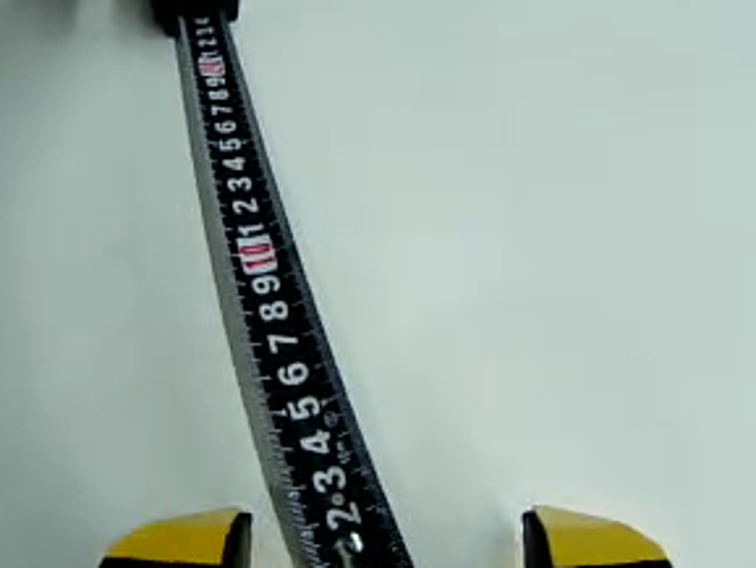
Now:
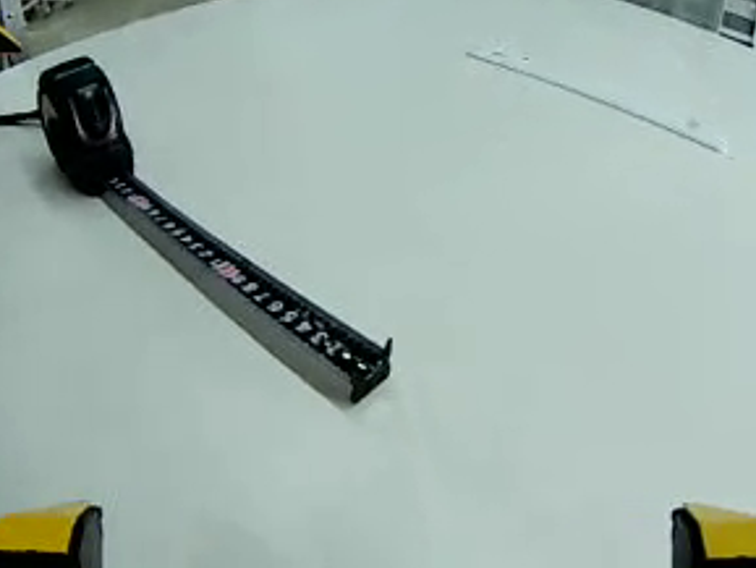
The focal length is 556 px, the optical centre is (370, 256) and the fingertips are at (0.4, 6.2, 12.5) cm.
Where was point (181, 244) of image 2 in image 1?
[214, 139]
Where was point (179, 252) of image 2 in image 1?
[204, 151]
